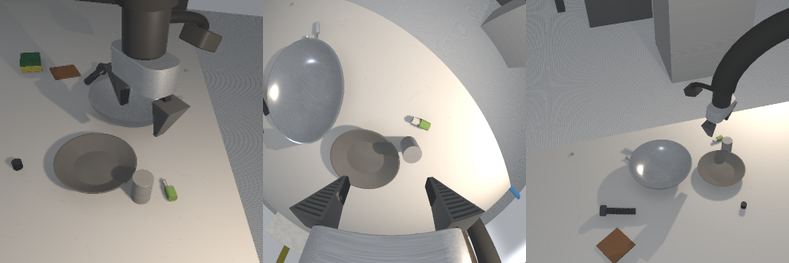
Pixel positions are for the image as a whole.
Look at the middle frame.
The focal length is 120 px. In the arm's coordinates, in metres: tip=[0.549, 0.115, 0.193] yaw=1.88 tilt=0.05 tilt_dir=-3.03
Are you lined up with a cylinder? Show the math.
Cylinder: at (410, 150)
Going straight down, the gripper lands at: (387, 141)
Offset right in the image: about 0.037 m
Offset up in the image: about -0.005 m
Image right, in the arm's axes = (cos(yaw), sin(yaw)) = (cos(1.88), sin(1.88)) = (-0.304, 0.953)
Image up, in the arm's axes = (-sin(yaw), cos(yaw)) = (-0.953, -0.304)
Move = offset right * image right + offset up * image up = 0.037 * (-0.304, 0.953) + (-0.005) * (-0.953, -0.304) = (-0.006, 0.037) m
New position = tip + move = (0.549, 0.115) + (-0.006, 0.037) = (0.543, 0.152) m
Length of the move = sqrt((-0.006)^2 + 0.037^2) = 0.037 m
Lined up (within 0.02 m)? 0.037 >= 0.02, so no
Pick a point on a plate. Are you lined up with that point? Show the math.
Plate: at (365, 158)
Going straight down, the gripper lands at: (387, 141)
Offset right in the image: about -0.048 m
Offset up in the image: about -0.048 m
Image right, in the arm's axes = (cos(yaw), sin(yaw)) = (cos(1.88), sin(1.88)) = (-0.304, 0.953)
Image up, in the arm's axes = (-sin(yaw), cos(yaw)) = (-0.953, -0.304)
Move = offset right * image right + offset up * image up = -0.048 * (-0.304, 0.953) + (-0.048) * (-0.953, -0.304) = (0.060, -0.031) m
New position = tip + move = (0.549, 0.115) + (0.060, -0.031) = (0.609, 0.084) m
Length of the move = sqrt(0.060^2 + (-0.031)^2) = 0.068 m
Lined up (within 0.02 m)? 0.068 >= 0.02, so no
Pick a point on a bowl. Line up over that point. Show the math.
Bowl: at (305, 90)
Going straight down, the gripper lands at: (387, 141)
Offset right in the image: about -0.174 m
Offset up in the image: about 0.104 m
Image right, in the arm's axes = (cos(yaw), sin(yaw)) = (cos(1.88), sin(1.88)) = (-0.304, 0.953)
Image up, in the arm's axes = (-sin(yaw), cos(yaw)) = (-0.953, -0.304)
Move = offset right * image right + offset up * image up = -0.174 * (-0.304, 0.953) + 0.104 * (-0.953, -0.304) = (-0.046, -0.197) m
New position = tip + move = (0.549, 0.115) + (-0.046, -0.197) = (0.503, -0.082) m
Length of the move = sqrt((-0.046)^2 + (-0.197)^2) = 0.202 m
Lined up before moving (within 0.02 m)? 0.202 >= 0.02, so no
